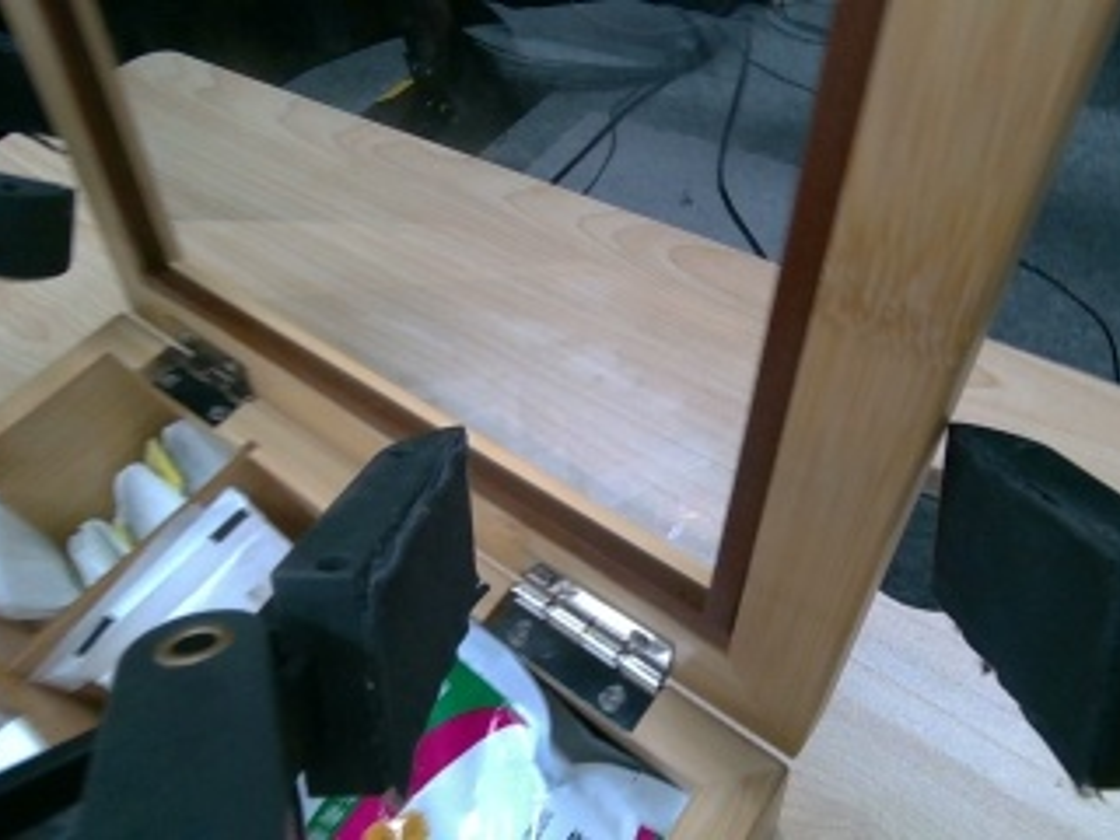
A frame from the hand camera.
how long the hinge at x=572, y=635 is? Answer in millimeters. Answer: 38 mm
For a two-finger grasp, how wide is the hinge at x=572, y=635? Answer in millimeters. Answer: 18 mm
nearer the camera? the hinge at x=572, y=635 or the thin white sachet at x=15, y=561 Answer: The hinge
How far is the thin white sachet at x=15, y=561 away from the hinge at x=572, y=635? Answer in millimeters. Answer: 160 mm
